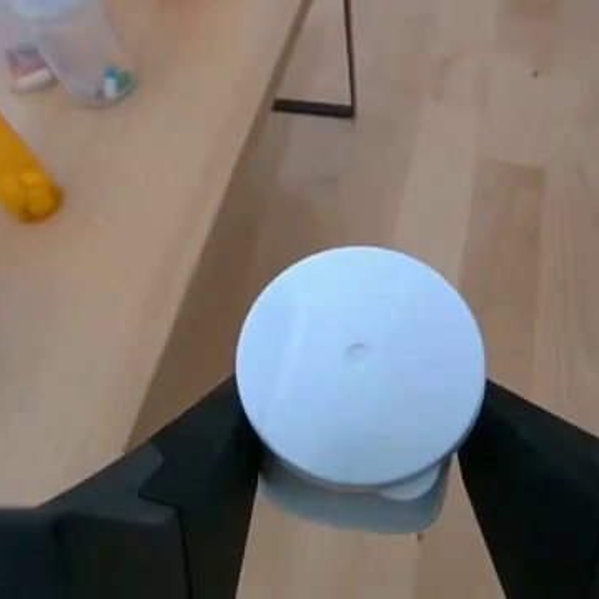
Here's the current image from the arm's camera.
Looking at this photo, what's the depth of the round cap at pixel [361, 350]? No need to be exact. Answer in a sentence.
The distance from the camera to the round cap at pixel [361, 350] is 3 in.

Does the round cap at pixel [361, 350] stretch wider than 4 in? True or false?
False.

